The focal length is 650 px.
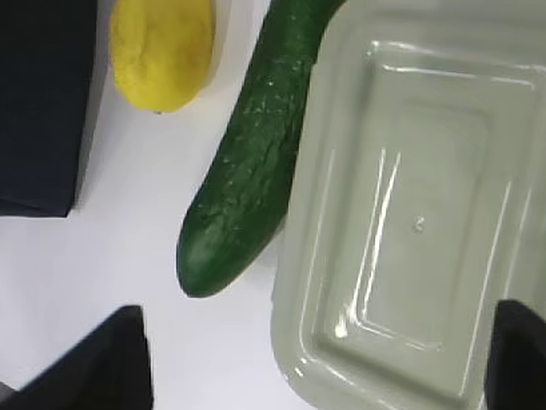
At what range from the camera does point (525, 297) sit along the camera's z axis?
16.6 cm

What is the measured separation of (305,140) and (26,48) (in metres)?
0.192

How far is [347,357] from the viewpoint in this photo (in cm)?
20.3

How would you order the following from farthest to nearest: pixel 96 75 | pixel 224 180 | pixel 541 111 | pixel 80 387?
pixel 96 75, pixel 224 180, pixel 541 111, pixel 80 387

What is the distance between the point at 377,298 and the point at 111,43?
0.182m

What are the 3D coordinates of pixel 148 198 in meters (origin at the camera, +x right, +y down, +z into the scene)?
(-0.065, -0.003, 0.352)

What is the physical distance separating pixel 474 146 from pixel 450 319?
4.9cm

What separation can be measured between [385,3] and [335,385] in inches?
4.65

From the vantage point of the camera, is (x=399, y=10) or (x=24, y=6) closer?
(x=399, y=10)

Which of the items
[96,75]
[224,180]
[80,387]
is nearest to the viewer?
[80,387]

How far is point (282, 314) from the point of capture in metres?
0.223

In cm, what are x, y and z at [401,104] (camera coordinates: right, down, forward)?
(3.7, -2.9, 18.8)

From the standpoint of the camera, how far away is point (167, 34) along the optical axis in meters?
0.293

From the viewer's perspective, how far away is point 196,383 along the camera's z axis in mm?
334

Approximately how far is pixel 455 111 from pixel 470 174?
0.058ft

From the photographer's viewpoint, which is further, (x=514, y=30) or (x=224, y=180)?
(x=224, y=180)

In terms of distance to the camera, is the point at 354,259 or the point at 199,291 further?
the point at 199,291

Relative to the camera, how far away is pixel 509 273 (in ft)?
0.552

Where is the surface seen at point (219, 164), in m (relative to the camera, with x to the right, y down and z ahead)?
(-0.022, -0.016, 0.268)

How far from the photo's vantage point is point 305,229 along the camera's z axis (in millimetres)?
213

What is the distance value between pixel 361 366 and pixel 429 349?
0.081 ft

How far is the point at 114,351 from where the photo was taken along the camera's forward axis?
0.331 ft

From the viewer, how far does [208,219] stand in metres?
0.271
